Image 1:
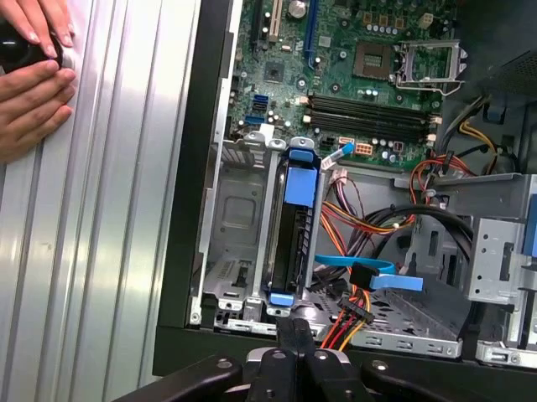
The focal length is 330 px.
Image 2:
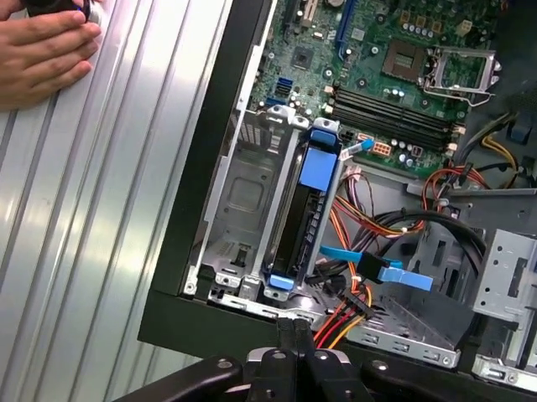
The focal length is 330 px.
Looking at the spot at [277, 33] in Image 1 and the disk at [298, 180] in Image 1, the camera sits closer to the disk at [298, 180] in Image 1.
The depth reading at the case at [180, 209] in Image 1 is 225 mm.
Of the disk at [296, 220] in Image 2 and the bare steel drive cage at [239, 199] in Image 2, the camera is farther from the bare steel drive cage.
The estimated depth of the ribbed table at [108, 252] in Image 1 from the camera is 400 mm.
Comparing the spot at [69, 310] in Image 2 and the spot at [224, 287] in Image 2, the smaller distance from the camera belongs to the spot at [224, 287] in Image 2.
